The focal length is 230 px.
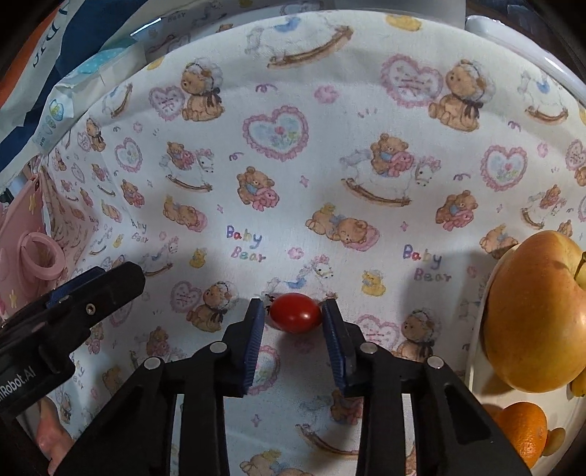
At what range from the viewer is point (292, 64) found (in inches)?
2.99

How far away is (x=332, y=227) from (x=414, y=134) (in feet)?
0.264

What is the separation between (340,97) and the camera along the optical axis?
3.32 inches

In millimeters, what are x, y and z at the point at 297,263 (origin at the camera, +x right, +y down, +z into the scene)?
(3, 11, 154)

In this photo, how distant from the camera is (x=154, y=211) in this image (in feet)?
0.595

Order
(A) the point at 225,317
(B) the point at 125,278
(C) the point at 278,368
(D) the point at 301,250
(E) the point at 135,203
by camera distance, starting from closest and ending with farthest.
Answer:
(B) the point at 125,278 → (C) the point at 278,368 → (A) the point at 225,317 → (D) the point at 301,250 → (E) the point at 135,203

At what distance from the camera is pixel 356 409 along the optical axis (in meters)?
0.093

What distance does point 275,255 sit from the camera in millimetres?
160

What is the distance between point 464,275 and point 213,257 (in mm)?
189

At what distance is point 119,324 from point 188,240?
0.100 m

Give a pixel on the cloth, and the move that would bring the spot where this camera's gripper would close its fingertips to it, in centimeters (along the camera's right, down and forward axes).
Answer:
(293, 183), offset (-0.1, -7.4, 0.2)

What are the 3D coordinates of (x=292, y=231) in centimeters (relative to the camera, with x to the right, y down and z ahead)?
(-0.1, -1.1, 15.9)

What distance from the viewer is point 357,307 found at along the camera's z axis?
129 millimetres

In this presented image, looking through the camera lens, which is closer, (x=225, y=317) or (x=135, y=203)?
(x=225, y=317)

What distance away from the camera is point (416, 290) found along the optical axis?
127mm

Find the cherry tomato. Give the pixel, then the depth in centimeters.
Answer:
(296,312), 11.2 centimeters

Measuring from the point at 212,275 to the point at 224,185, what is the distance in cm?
6.6

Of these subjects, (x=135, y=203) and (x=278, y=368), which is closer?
(x=278, y=368)

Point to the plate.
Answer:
(476, 366)

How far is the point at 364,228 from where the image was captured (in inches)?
5.58
